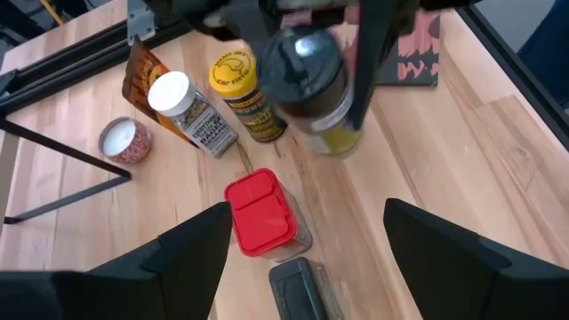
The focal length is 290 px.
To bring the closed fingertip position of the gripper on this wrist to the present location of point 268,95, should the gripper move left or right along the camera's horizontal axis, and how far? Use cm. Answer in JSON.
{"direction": "left", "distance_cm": 1.9}

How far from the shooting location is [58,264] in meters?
0.36

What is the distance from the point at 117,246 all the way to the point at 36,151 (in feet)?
0.83

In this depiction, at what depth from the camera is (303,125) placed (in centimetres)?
15.9

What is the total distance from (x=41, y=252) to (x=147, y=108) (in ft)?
0.88

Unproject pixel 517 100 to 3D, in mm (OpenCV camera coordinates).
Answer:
(233, -64, 288)

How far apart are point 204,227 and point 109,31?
1.839 feet

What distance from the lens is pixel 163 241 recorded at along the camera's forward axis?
0.232 feet

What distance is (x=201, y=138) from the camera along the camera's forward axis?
314 mm

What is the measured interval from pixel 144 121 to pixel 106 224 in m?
0.15

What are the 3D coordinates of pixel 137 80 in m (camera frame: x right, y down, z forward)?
(-0.151, -0.083, 0.289)

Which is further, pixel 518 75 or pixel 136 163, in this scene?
pixel 136 163

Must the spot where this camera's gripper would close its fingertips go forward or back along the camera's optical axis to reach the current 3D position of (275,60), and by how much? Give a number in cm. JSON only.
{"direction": "forward", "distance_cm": 3.4}

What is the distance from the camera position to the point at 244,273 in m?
0.30

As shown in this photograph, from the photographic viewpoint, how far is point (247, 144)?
0.35m

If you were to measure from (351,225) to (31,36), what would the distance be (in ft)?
9.07

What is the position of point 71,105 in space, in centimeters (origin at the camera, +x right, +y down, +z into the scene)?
(-36.1, -9.6, 47.7)

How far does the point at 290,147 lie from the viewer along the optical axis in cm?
33.8

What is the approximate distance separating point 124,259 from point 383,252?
0.25 m

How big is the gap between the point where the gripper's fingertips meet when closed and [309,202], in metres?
0.20

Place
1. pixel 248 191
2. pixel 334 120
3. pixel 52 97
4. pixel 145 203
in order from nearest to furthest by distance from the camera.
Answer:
pixel 334 120
pixel 248 191
pixel 145 203
pixel 52 97

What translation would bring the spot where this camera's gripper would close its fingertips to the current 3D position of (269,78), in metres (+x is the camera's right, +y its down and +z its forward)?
(-0.018, -0.061, 0.032)

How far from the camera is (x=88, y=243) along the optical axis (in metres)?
0.36

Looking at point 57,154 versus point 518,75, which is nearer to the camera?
point 518,75

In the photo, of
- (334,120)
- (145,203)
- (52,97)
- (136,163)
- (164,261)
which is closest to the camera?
(164,261)

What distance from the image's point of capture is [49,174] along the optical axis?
42.9 centimetres

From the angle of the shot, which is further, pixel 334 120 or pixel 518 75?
pixel 518 75
